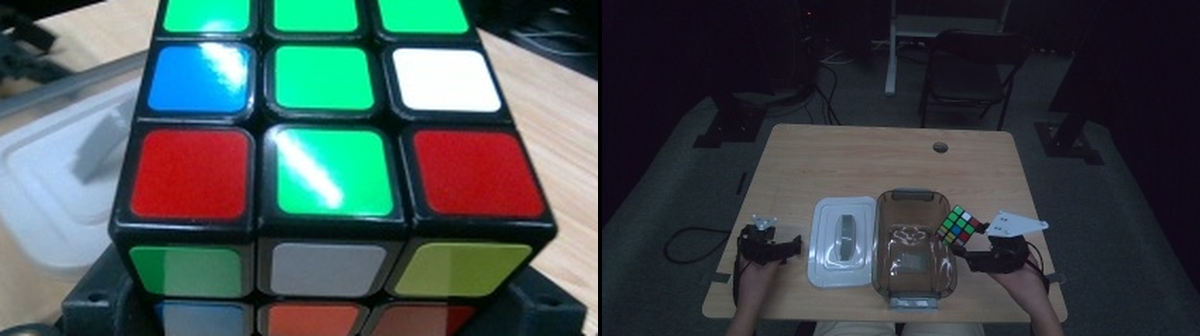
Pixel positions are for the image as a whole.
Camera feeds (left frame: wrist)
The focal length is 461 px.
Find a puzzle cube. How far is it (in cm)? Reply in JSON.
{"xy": [324, 161], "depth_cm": 6.5}
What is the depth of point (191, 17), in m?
0.080
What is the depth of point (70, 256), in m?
0.308
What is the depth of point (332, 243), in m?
0.062
